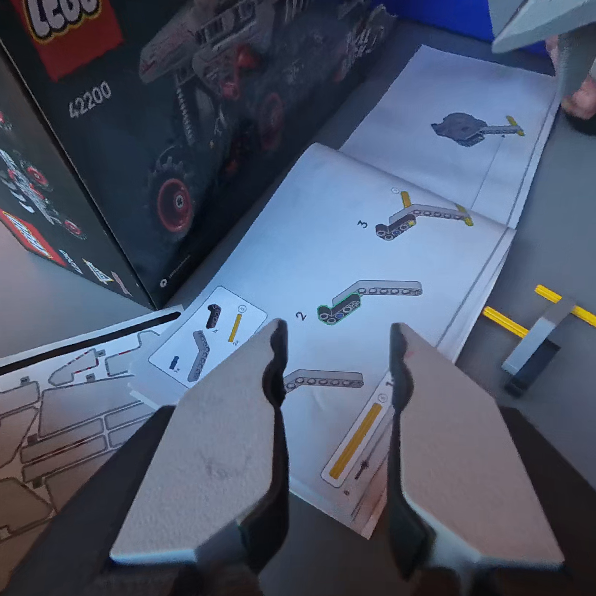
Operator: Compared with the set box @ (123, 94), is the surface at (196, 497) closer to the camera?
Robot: yes
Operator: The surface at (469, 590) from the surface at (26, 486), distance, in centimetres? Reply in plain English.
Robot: Straight-line distance, the surface at (469, 590) to the surface at (26, 486): 18.1 centimetres.
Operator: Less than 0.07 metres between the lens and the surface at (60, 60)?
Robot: no
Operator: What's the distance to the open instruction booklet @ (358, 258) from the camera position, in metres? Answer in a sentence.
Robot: The distance from the camera to the open instruction booklet @ (358, 258) is 0.216 metres.
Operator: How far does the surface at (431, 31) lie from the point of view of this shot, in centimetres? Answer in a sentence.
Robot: The distance between the lens and the surface at (431, 31) is 40.1 centimetres.
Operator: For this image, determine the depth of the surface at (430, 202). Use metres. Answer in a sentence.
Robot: In camera coordinates, the surface at (430, 202) has a depth of 0.228 metres.
